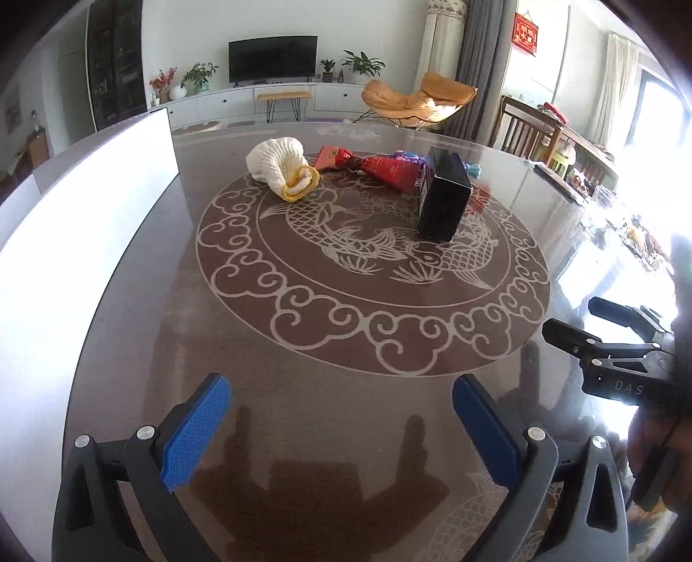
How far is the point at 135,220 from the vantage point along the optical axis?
0.192m

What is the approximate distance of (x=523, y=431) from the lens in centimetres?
6.2

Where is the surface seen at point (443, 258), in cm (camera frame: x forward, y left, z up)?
(20.1, -8.4, 3.3)

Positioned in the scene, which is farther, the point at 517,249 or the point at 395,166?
the point at 395,166

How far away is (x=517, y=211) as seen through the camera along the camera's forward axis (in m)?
0.287

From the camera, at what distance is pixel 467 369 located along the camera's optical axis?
141 mm

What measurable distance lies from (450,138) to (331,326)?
557 mm

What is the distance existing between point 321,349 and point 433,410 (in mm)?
69

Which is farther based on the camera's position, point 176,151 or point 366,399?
point 176,151

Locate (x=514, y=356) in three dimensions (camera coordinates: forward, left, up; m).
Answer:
(0.148, -0.118, -0.038)

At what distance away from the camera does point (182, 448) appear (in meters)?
0.063

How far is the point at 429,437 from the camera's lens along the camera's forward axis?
11.5 cm

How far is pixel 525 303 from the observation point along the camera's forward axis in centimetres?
17.9

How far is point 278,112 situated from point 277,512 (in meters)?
2.800

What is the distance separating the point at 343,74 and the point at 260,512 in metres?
3.004

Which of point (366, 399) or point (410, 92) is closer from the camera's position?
point (366, 399)

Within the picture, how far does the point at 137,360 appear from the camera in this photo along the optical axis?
4.86 inches
